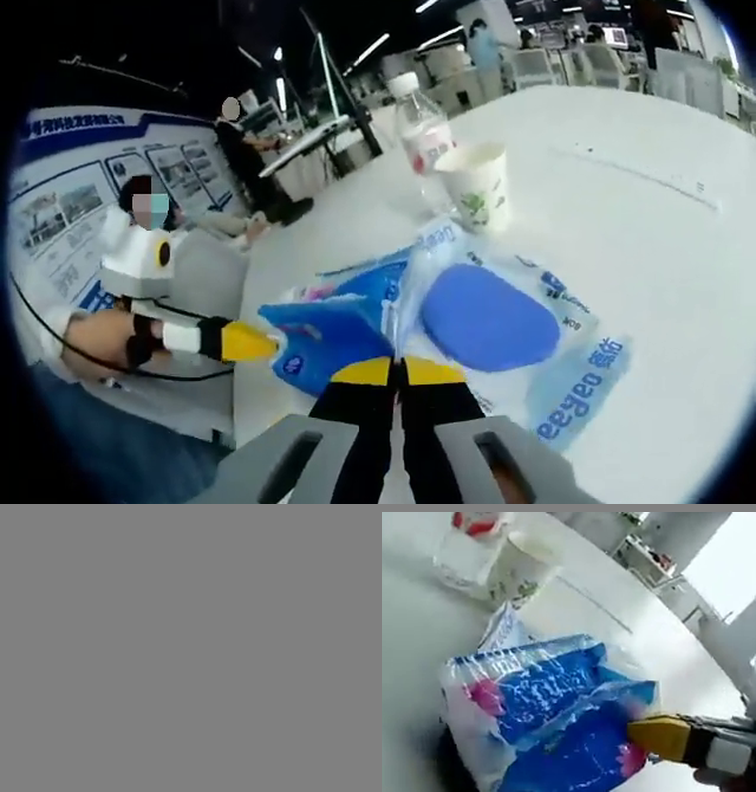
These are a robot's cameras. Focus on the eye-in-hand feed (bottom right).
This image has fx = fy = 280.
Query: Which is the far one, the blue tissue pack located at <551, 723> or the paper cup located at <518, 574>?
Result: The paper cup
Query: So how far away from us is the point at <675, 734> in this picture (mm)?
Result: 180 mm
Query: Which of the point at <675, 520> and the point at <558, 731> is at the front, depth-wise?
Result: The point at <558, 731>
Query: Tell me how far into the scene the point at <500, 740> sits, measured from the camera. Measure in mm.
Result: 124 mm
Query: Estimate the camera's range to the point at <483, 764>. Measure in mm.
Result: 122 mm
